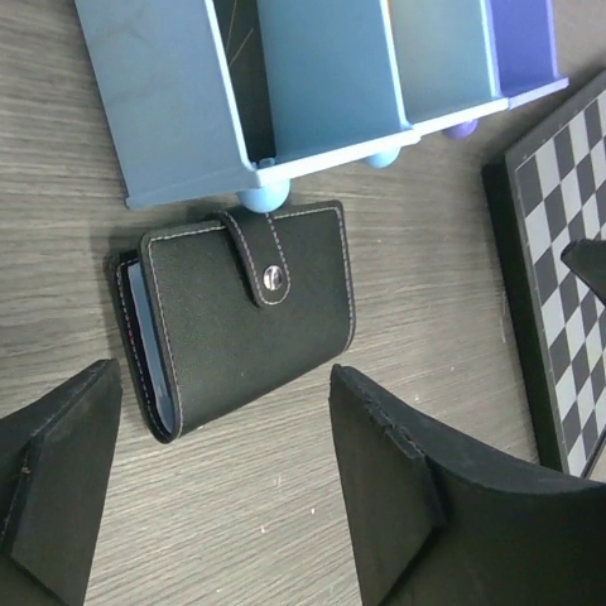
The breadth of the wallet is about 3in.
